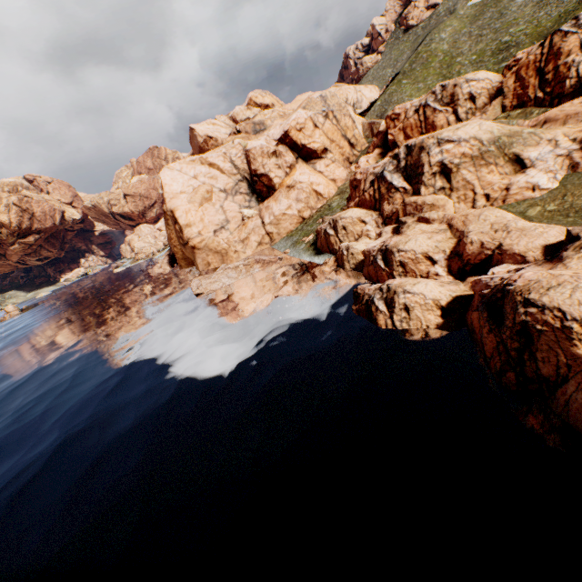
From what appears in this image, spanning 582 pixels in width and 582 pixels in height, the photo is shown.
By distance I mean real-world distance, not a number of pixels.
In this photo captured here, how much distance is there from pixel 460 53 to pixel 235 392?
295 ft

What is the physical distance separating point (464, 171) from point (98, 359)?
38.7 m

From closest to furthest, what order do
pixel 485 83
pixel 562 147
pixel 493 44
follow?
1. pixel 562 147
2. pixel 485 83
3. pixel 493 44

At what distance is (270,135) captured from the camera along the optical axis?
61656 mm

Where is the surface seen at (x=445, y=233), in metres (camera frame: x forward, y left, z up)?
(21.64, -11.46, 4.29)

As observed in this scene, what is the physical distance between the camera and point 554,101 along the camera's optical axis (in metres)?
32.2

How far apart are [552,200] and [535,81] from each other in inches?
1060

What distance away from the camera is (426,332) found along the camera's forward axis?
16688 mm

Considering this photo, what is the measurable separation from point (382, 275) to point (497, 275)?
30.9 feet

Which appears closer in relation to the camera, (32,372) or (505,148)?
(505,148)

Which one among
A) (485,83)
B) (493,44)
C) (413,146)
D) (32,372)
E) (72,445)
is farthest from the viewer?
(493,44)

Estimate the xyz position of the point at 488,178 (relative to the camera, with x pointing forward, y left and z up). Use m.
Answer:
(24.05, -16.34, 9.28)

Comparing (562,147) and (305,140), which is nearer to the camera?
(562,147)

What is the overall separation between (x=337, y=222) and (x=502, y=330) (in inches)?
912

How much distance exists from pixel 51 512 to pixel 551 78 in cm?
5737

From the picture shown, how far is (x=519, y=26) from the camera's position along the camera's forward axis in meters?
59.2

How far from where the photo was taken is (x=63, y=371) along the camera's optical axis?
30.1m

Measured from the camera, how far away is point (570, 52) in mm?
32062

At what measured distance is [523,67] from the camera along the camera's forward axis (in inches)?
1480

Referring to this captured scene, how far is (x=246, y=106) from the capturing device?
253ft

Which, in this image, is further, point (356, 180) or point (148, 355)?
point (356, 180)

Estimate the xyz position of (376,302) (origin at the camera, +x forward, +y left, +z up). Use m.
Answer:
(19.23, -5.62, -0.75)

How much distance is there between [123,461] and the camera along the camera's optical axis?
50.3 ft
